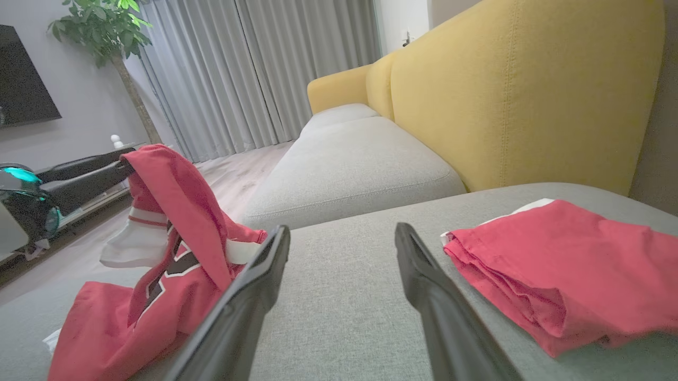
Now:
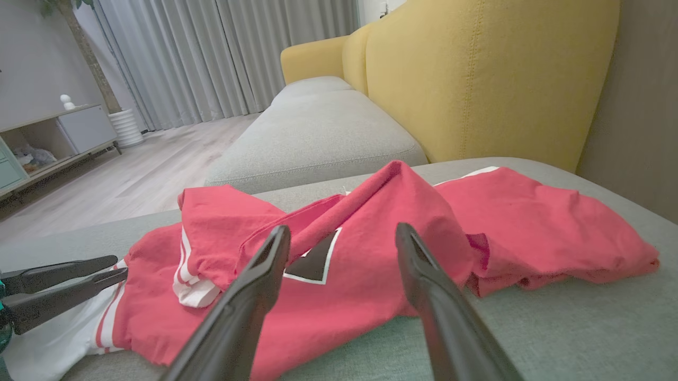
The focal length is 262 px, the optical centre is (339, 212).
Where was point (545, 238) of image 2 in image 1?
[624, 289]
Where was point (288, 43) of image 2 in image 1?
[314, 75]
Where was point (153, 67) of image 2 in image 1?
[192, 106]
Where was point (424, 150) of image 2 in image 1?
[460, 175]
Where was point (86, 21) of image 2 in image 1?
[133, 69]
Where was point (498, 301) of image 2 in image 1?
[575, 362]
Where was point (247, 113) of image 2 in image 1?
[276, 143]
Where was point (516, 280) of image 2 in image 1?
[594, 337]
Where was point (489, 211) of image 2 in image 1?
[554, 256]
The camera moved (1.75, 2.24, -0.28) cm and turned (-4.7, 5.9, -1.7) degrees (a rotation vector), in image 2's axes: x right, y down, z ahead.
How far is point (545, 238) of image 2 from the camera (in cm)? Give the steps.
Match in image 1: (624, 289)
Lens distortion: too large to triangulate
Depth ≈ 18.5 cm
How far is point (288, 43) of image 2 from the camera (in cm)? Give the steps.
Match in image 1: (314, 75)
Lens distortion: small
With the camera's turn undone = (314, 75) rotated by (4.7, -5.9, 1.7) degrees = (289, 43)
Shift in x = 289 − 288 = 1 px, too small to triangulate
Depth ≈ 309.2 cm
